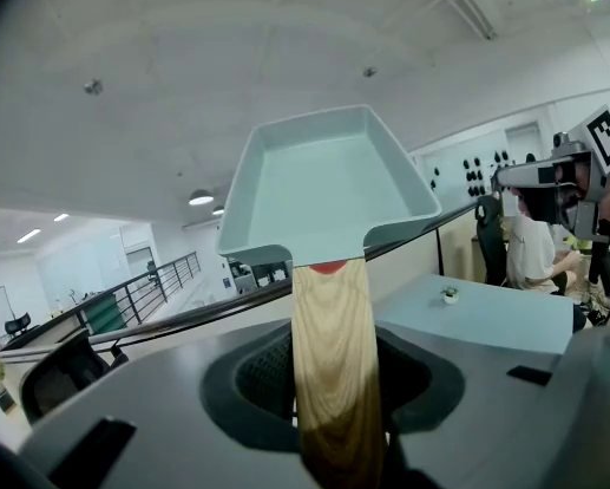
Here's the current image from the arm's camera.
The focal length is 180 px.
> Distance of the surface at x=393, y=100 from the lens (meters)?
2.8
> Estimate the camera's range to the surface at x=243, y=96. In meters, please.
2.5
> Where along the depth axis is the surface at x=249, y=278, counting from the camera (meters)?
7.5
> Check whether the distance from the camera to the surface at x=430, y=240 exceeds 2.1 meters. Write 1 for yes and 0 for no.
0
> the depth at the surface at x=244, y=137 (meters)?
3.7
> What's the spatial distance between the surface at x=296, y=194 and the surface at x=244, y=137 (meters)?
4.6
